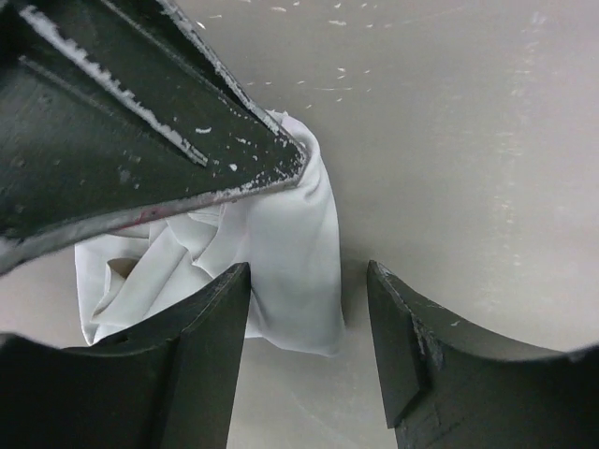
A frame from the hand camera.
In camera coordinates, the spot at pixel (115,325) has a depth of 0.175 meters.
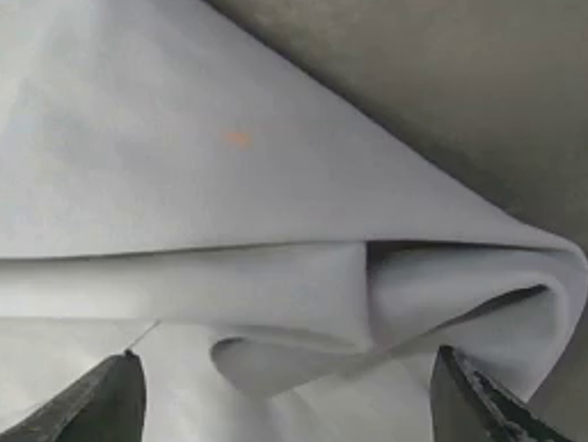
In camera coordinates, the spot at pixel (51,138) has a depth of 0.153 meters.
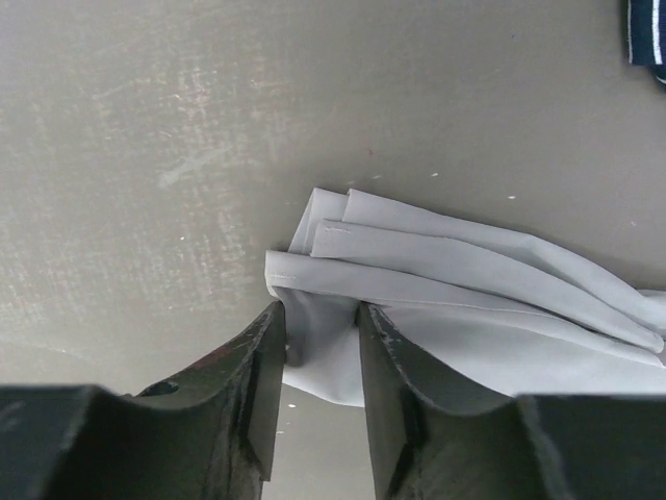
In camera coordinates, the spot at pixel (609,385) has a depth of 0.157 meters.
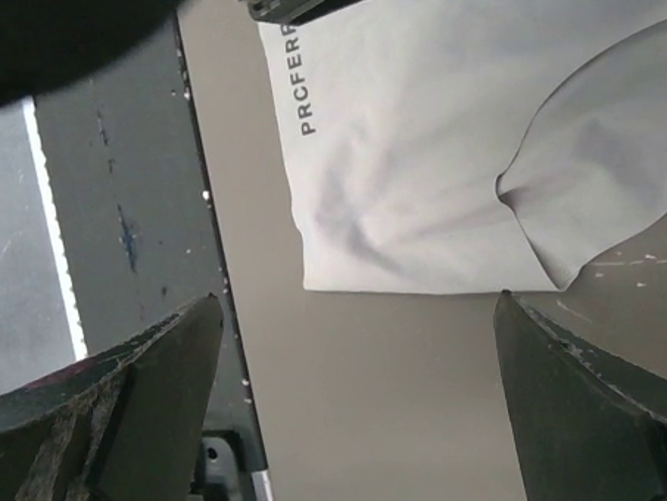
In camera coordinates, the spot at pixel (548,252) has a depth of 0.230 meters.
